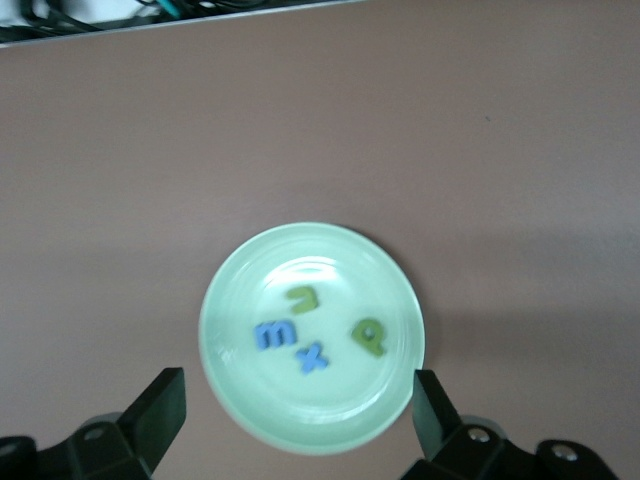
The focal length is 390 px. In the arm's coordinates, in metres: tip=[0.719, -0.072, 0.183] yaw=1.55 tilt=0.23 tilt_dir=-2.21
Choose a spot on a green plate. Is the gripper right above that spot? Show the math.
Green plate: at (312, 329)
Spot straight below the gripper: (351, 322)
Offset right in the picture ≈ -0.036 m
Offset up in the picture ≈ -0.008 m
Picture right, in the arm's axes = (cos(yaw), sin(yaw)) = (cos(1.55), sin(1.55)) = (0.021, 1.000)
Picture up, in the arm's axes = (-sin(yaw), cos(yaw)) = (-1.000, 0.021)
Move = offset right * picture right + offset up * picture up = -0.036 * (0.021, 1.000) + (-0.008) * (-1.000, 0.021) = (0.007, -0.036) m
New position = tip + move = (0.719, -0.072) + (0.007, -0.036) = (0.726, -0.108) m
Length of the move = sqrt(0.007^2 + (-0.036)^2) = 0.037 m
Lined up (within 0.02 m)? 0.037 >= 0.02, so no
